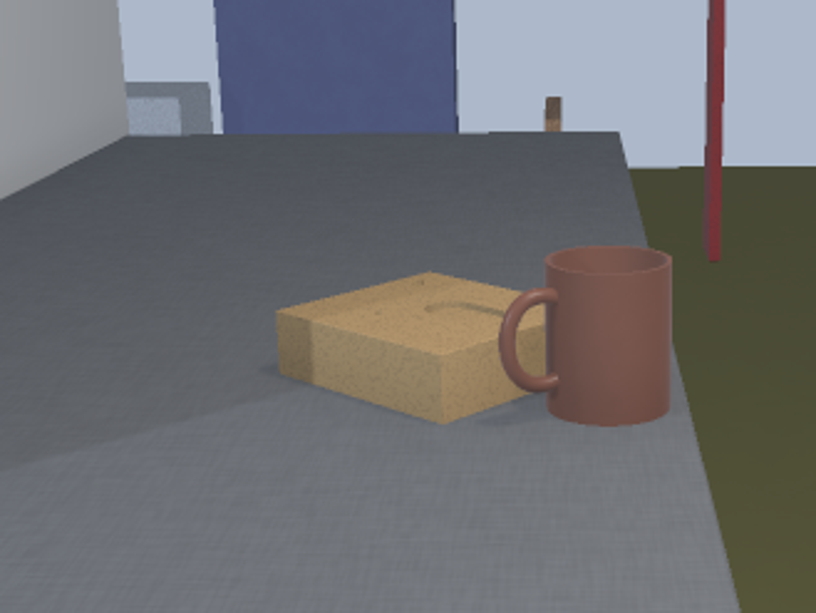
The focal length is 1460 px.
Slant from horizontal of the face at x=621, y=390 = 90 deg
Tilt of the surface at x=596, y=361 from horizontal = 90 deg
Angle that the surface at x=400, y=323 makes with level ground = 0 deg
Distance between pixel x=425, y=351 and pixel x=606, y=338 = 0.11 metres
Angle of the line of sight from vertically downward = 75 deg
